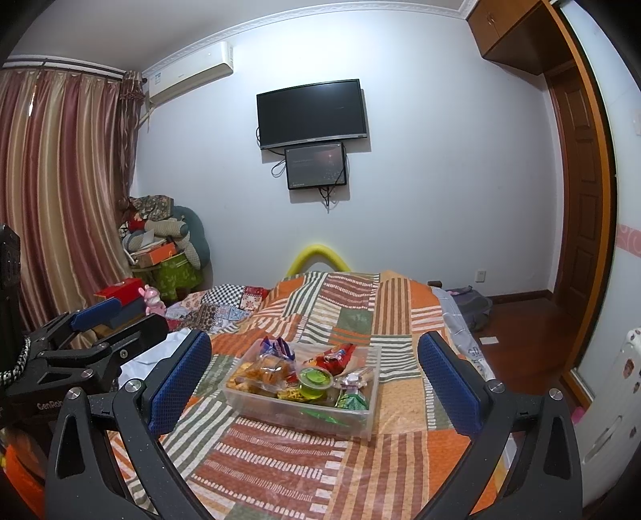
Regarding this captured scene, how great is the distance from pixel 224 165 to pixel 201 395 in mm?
1693

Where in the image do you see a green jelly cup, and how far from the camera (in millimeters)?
(315, 382), 339 millimeters

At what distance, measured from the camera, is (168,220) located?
1.708m

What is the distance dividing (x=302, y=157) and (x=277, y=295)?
0.977 metres

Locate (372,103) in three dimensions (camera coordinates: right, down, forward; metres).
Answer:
(0.402, -1.099, 1.386)

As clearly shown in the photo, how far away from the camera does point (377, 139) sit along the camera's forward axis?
4.800 ft

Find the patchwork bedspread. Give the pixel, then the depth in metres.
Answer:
(281,460), 0.275 metres

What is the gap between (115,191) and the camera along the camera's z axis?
1.588 m

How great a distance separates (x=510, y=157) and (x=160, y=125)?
9.605 feet

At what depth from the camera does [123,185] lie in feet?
5.414

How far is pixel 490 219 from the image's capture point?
1.471 meters

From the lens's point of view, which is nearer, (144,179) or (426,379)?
(426,379)

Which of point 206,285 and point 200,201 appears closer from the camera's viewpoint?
point 200,201

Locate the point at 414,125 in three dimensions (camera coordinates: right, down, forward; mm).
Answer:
(681, -955, 1383)

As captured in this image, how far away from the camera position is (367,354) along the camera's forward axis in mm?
433

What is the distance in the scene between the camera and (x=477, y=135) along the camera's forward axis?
1.302m

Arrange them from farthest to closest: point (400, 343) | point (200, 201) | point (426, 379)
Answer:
1. point (200, 201)
2. point (400, 343)
3. point (426, 379)

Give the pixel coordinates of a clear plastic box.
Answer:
(363, 412)

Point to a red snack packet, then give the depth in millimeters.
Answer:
(335, 356), 376 millimeters

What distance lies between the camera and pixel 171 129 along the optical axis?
1.657 m

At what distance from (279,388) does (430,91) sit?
189.8 centimetres
